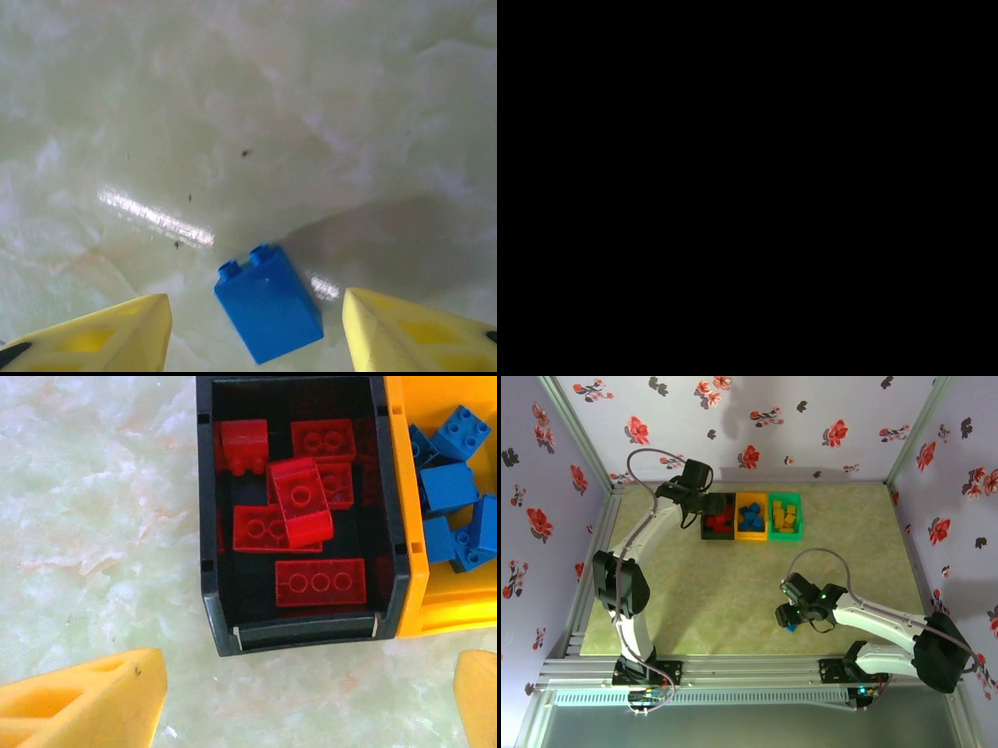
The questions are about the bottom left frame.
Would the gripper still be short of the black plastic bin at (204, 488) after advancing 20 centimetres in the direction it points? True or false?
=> False
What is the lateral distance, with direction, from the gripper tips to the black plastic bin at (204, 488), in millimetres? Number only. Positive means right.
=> -62
